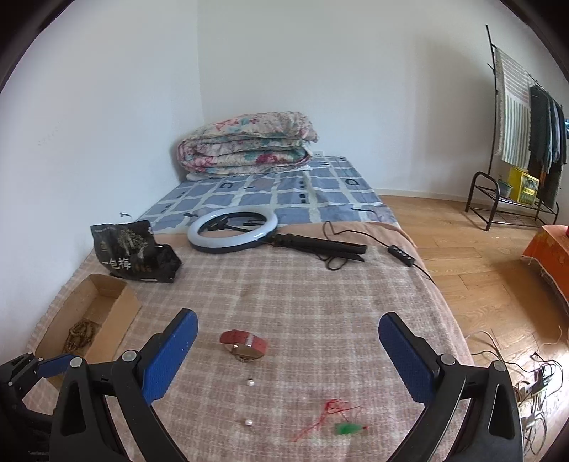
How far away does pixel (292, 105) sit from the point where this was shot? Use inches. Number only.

50.6

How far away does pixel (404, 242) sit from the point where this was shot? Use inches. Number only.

19.6

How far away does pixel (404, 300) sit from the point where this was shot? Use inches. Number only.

13.4

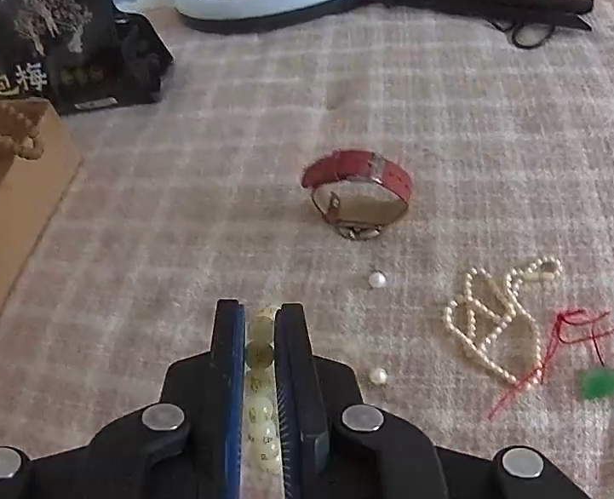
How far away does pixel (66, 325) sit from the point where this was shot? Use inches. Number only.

12.3

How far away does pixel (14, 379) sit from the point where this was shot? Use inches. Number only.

11.5

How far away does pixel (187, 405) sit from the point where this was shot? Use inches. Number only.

3.3

